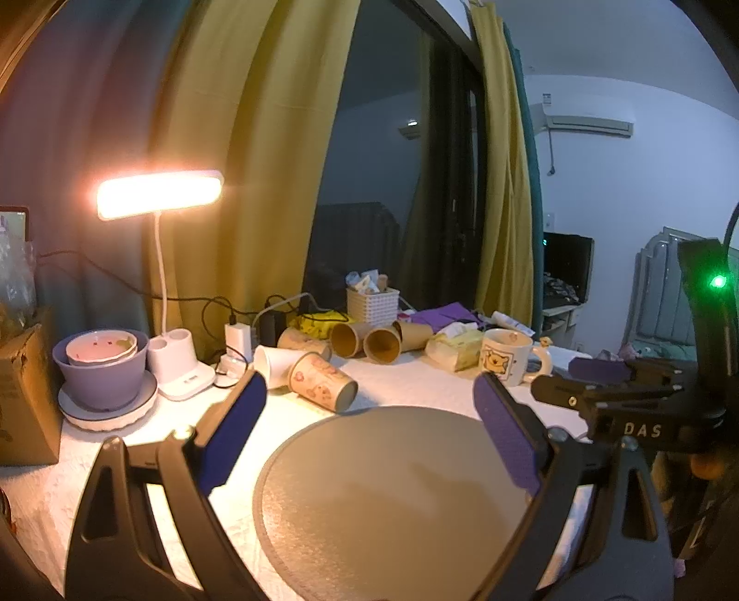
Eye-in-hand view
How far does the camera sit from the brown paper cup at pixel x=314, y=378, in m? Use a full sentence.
In camera coordinates, the brown paper cup at pixel x=314, y=378 has a depth of 0.378 metres.

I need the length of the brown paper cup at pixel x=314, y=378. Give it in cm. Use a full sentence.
The estimate for the length of the brown paper cup at pixel x=314, y=378 is 9.7 centimetres.

